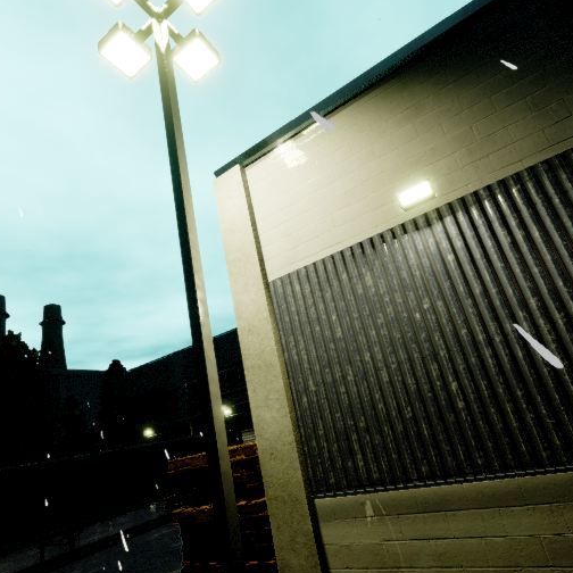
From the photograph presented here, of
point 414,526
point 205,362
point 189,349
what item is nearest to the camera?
point 205,362

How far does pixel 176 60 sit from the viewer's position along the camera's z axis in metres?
7.13

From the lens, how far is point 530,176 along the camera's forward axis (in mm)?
4735

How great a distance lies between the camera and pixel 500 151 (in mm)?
4988

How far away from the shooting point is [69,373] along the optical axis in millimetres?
46331

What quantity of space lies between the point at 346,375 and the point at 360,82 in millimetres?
4785

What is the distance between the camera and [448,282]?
16.2ft

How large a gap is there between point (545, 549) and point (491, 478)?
80cm

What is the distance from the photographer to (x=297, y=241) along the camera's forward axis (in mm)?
6333

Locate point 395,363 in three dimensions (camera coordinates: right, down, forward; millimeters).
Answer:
(1502, 1080, 5033)

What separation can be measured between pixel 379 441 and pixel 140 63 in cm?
777

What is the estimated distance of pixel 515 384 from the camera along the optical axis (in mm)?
4281

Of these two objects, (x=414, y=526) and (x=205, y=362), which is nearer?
(x=205, y=362)

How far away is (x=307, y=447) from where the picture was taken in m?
5.39

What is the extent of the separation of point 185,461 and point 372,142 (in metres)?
6.41

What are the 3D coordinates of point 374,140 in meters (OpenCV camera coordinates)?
(1.40, -2.33, 6.01)

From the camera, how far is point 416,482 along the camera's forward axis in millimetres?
4552

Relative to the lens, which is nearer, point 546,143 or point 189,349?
point 546,143

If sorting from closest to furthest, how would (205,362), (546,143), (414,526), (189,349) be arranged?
(205,362), (414,526), (546,143), (189,349)

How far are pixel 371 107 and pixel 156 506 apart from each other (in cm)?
2585

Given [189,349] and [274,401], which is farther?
[189,349]

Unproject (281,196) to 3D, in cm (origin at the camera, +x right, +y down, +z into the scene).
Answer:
(-10, -163, 674)

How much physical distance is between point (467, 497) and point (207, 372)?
3435 millimetres
